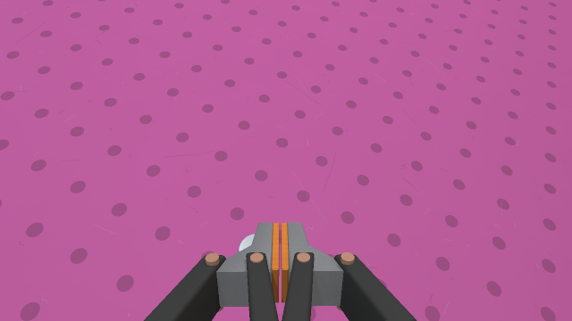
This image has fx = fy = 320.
Calculate the distance from the spot at pixel <430, 44> to the spot at pixel <120, 76>. I need it in centimeters.
About 33.2cm
What's the range from the camera to the spot at pixel <74, 168>? I need it in centimeters.
About 24.2cm
How far does the spot at pixel <120, 76> lie from the point of view of this shot? I need it in centimeters.
About 29.6cm
Distance of the spot at pixel <155, 216> from the lens? I need it in centimeters.
About 22.9cm
Of the spot at pixel <508, 277> and the spot at pixel <430, 44>, which has the smaller depth?
The spot at pixel <508, 277>
Depth estimate for the spot at pixel <536, 243>, please. I need it in centimeters.
About 24.8cm
Tell me how far into the scene the spot at pixel <200, 14> sits, measured from the camera. I need it in centimeters.
About 35.7cm
